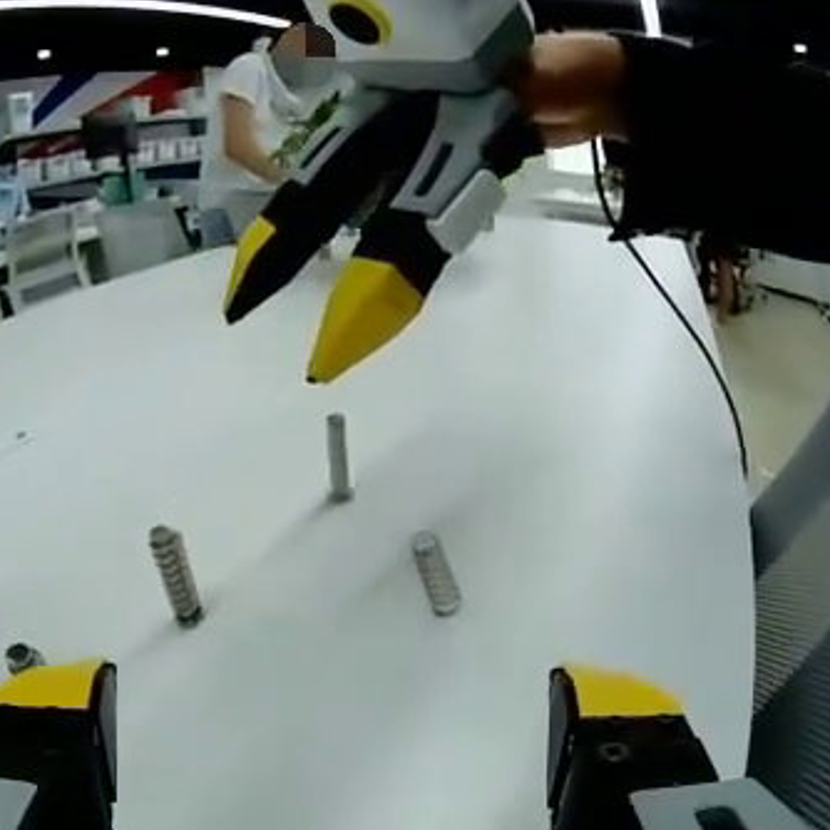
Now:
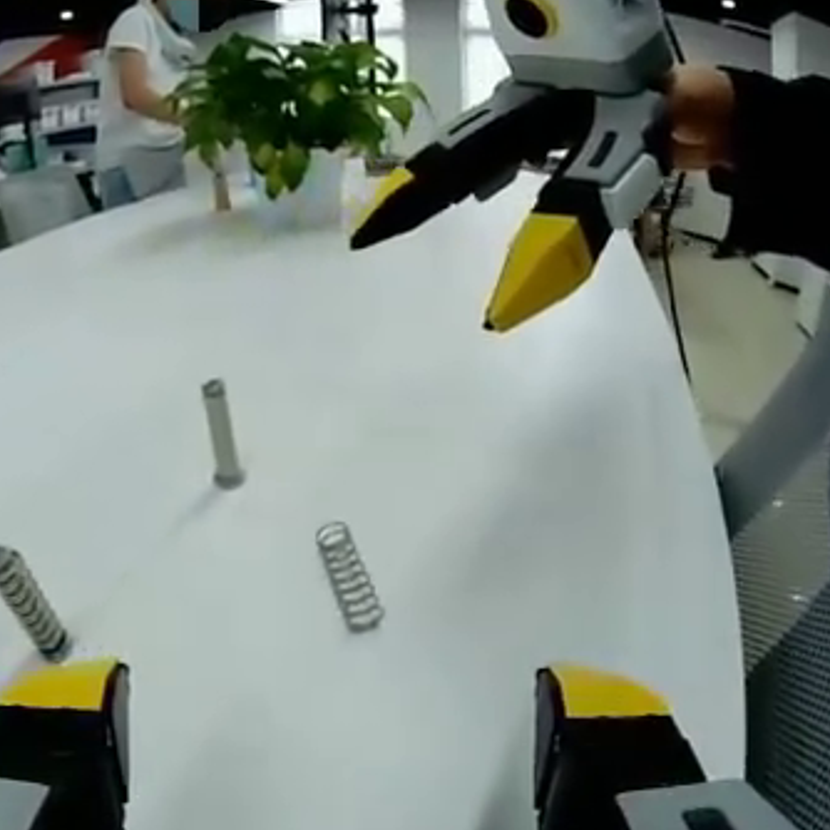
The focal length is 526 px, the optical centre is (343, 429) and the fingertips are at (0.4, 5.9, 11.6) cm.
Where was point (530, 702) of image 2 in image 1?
[546, 700]
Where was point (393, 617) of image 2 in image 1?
[474, 614]
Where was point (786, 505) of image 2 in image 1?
[806, 544]
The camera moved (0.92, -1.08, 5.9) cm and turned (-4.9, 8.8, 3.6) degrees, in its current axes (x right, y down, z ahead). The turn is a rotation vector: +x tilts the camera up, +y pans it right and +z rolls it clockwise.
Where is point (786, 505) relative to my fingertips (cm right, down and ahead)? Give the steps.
Match in image 1: (806, 544)
Lens distortion: too large to triangulate
Depth by eye: about 21.7 cm
Right of the camera: about 25.1 cm
Down from the camera: about 4.3 cm
Offset = (right, down, depth) - fingertips = (25.1, 4.3, 21.7) - (0.4, 5.9, 11.6) = (24.7, -1.6, 10.1) cm
Is that point where the fingertips would close? no
